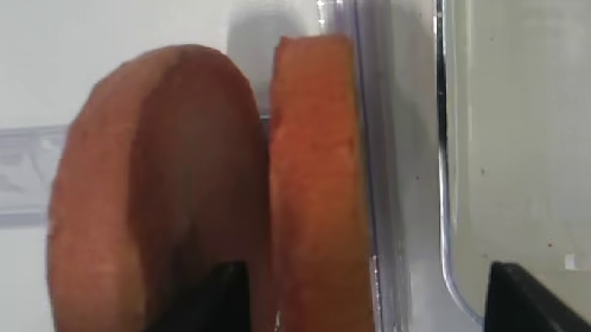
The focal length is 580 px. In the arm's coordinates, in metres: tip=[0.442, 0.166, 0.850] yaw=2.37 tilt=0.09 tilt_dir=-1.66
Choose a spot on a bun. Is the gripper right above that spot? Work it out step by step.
Bun: at (322, 250)
Where the gripper would land: (369, 285)
Gap right in the image ≈ -0.006 m
Gap up in the image ≈ 0.019 m
Image right, in the arm's axes = (cos(yaw), sin(yaw)) = (cos(2.37), sin(2.37)) = (-0.717, 0.697)
Image up, in the arm's axes = (-sin(yaw), cos(yaw)) = (-0.697, -0.717)
Move = gap right × image right + gap up × image up = -0.006 × (-0.717, 0.697) + 0.019 × (-0.697, -0.717) = (-0.009, -0.018) m
Target = tip + move = (0.442, 0.166) + (-0.009, -0.018) = (0.433, 0.148) m
Distance to move = √((-0.009)² + (-0.018)²) = 0.02012 m
Lined up (within 0.02 m)? 0.02012 ≥ 0.02, so no
